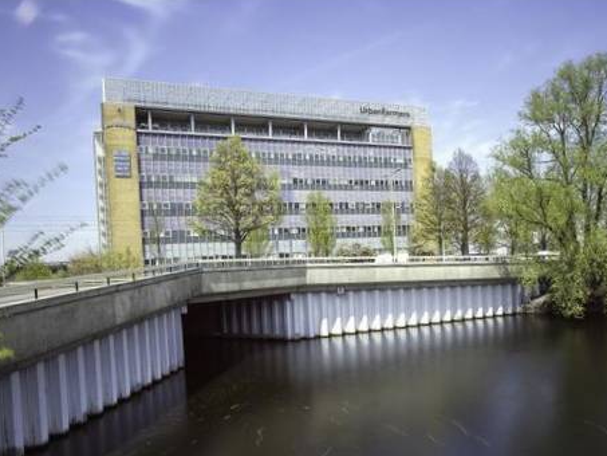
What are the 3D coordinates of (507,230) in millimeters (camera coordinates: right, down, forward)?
(16603, 174, 45918)

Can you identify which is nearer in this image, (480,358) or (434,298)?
(480,358)

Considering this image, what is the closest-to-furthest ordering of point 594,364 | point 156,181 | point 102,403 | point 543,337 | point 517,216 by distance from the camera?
point 102,403, point 594,364, point 543,337, point 517,216, point 156,181

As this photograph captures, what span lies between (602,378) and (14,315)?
2134 cm

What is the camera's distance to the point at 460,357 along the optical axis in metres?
28.5

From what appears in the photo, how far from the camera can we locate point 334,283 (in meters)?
36.9

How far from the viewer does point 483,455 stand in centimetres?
1516

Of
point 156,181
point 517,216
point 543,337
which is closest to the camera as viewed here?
point 543,337

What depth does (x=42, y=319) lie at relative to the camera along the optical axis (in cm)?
1566

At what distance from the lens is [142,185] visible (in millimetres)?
74944

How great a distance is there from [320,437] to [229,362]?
45.5ft

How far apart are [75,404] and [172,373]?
9.20 meters

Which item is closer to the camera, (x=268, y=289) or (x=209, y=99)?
(x=268, y=289)

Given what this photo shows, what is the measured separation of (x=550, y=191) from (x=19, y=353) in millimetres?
33153

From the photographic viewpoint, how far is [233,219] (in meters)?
46.6

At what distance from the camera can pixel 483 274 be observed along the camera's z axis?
40648 millimetres

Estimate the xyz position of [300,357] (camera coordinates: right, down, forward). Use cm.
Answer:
(-16, 714, 3082)

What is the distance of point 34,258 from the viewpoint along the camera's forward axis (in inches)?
266

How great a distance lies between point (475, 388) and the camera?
2217cm

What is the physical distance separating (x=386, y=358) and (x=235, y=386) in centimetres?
871

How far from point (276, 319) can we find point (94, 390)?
1750 centimetres

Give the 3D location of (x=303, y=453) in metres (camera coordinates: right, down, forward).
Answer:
(0.00, 6.47, 15.97)

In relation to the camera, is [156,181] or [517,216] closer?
[517,216]
